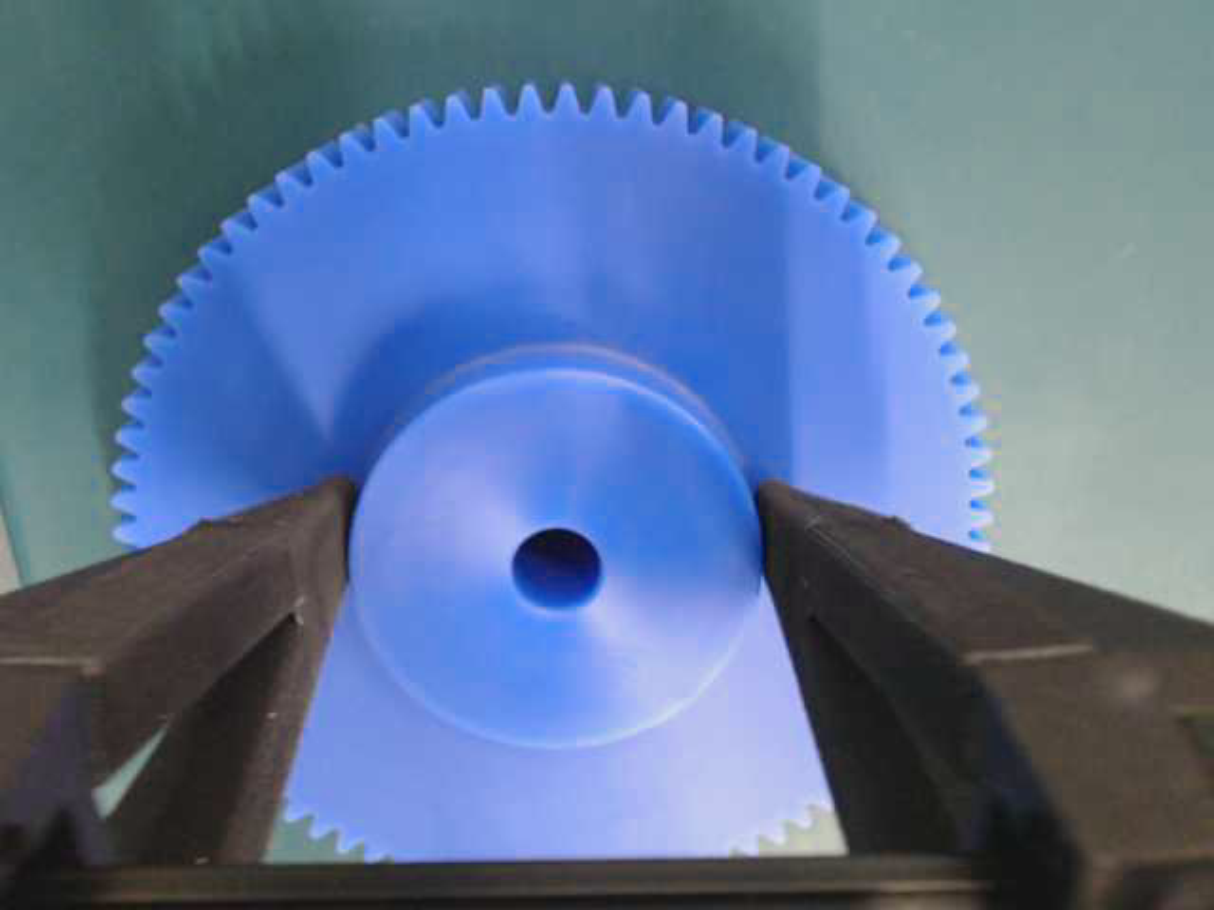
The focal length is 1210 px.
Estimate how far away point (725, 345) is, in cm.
16.4
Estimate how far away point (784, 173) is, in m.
0.159
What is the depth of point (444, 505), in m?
0.160
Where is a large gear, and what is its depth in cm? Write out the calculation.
Location: (556, 249)
Edges: (118, 478), (986, 466)
Apparent size = √((986 - 118)² + (478 - 466)²) = 868 px
True size ≈ 12.3 cm
Distance = focal length × true size / apparent size = 1210 × 12.3 / 868 = 17.1 cm
